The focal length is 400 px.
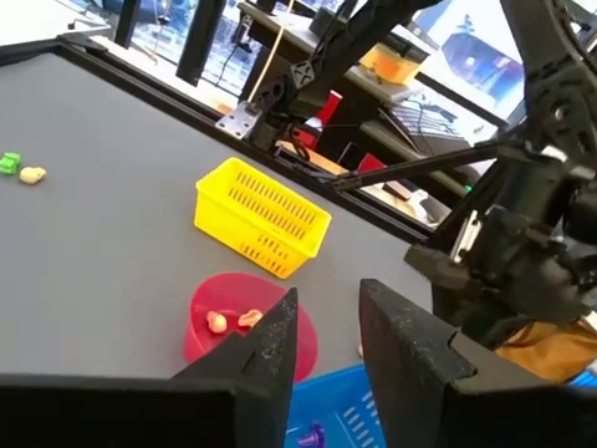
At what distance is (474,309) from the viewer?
15.22 inches

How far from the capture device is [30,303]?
30.2 centimetres

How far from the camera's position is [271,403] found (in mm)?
57

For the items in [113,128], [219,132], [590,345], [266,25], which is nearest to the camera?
[113,128]

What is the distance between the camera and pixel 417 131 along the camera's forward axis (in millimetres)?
1036

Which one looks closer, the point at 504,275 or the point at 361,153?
the point at 504,275

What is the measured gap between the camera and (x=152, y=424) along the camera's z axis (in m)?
0.04

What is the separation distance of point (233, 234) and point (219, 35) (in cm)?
237.7

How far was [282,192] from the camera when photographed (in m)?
0.53

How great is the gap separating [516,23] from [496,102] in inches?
141.25

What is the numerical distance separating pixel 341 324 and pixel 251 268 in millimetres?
122

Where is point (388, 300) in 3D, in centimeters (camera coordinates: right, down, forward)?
(1.9, 1.6, 8.7)

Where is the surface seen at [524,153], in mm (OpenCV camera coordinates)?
(212, -66, 385)

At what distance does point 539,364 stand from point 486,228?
0.95 meters

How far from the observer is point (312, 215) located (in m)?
0.54

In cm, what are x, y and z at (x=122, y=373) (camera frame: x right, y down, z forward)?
(-13.3, 11.3, 29.6)

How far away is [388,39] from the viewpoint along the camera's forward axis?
3.537 ft

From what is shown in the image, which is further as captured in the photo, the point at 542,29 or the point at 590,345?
the point at 590,345

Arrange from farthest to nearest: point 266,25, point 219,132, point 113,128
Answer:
point 266,25
point 219,132
point 113,128

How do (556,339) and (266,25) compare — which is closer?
(266,25)

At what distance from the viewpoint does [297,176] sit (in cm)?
69.3

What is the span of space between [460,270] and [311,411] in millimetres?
177

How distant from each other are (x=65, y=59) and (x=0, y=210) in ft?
1.28
